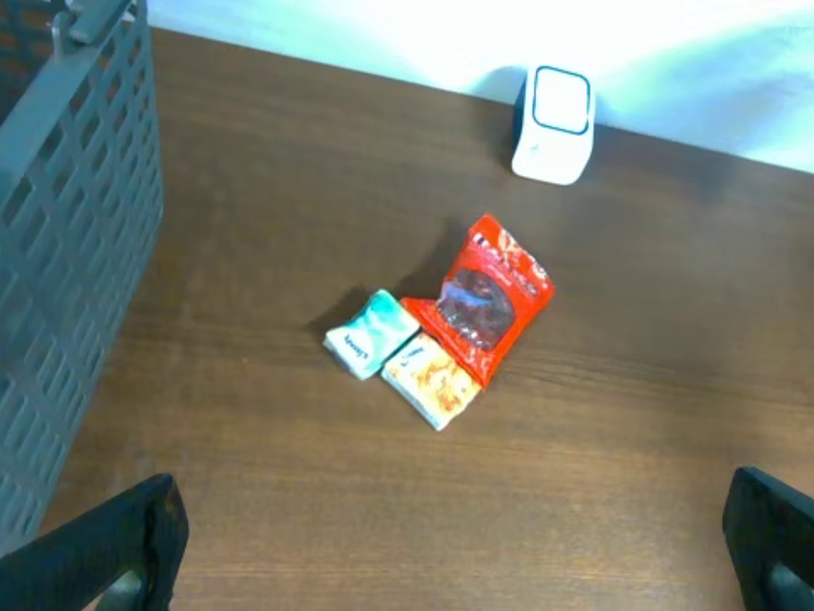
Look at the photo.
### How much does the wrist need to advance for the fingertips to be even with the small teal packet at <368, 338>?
35.4 cm

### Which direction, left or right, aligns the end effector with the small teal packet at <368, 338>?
left

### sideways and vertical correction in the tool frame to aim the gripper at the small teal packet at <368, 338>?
left: 8.1 cm; down: 16.8 cm

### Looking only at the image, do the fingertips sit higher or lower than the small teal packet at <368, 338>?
lower

